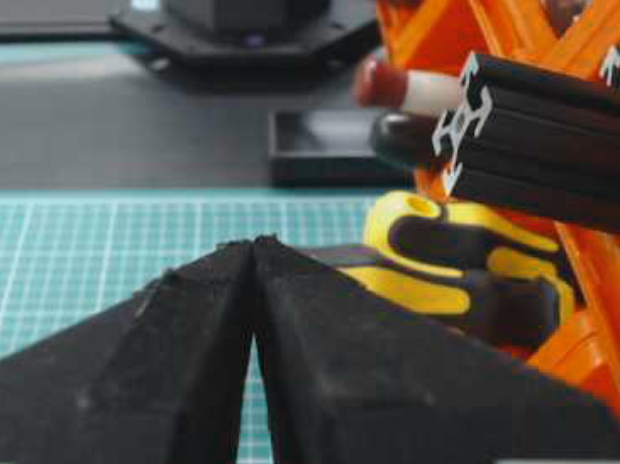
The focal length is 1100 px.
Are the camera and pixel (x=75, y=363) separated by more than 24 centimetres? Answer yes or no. no
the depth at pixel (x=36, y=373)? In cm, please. 9.3 centimetres
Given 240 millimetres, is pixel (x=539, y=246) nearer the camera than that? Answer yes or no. no
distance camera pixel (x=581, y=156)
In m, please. 0.189 metres
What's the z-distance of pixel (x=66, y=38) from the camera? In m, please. 0.736 metres
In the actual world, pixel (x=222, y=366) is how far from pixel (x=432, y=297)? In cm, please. 18.1 centimetres
